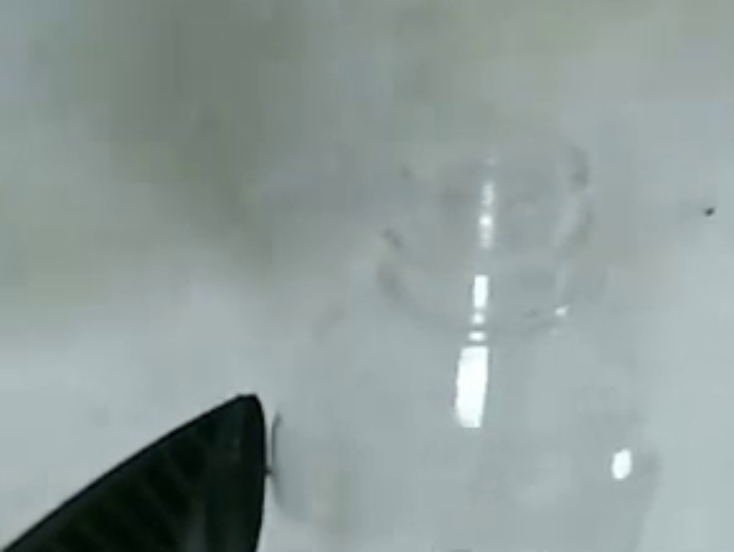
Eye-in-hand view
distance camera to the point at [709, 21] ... 14.5 cm
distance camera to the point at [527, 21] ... 14.4 cm
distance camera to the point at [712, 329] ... 16.9 cm
